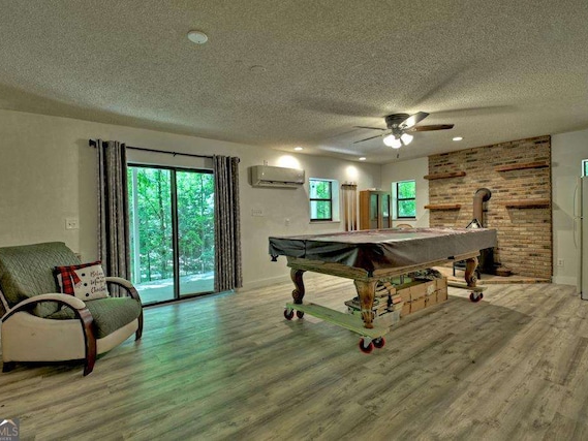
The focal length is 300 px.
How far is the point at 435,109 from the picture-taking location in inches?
144

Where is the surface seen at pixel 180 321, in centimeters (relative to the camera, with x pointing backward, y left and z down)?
(-357, 137, 122)

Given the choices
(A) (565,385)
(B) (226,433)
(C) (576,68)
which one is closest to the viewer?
(B) (226,433)

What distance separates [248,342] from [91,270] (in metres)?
1.73

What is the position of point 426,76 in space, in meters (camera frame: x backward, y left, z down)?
(-2.75, -1.19, -1.29)

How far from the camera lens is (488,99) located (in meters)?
3.36

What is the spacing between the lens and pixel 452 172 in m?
6.31

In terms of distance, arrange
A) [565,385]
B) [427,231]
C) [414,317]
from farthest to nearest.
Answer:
1. [427,231]
2. [414,317]
3. [565,385]

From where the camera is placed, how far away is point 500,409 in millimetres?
1912

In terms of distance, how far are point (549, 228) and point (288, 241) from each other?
4.82 metres

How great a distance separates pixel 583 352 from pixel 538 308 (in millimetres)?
1364

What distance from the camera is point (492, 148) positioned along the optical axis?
5812 millimetres

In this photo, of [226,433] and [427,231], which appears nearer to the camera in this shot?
[226,433]

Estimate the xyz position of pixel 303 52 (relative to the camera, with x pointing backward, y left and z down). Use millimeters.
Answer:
(-2273, -66, -1272)

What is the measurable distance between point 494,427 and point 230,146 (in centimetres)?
459

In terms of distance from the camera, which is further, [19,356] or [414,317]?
[414,317]

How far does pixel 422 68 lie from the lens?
102 inches

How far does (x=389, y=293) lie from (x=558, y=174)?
408 cm

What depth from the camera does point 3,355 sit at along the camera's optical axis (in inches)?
91.8

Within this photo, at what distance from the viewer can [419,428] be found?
5.73 feet

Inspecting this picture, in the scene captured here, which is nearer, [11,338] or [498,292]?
[11,338]

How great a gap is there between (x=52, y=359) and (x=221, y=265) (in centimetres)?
252

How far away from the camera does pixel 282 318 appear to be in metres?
3.62
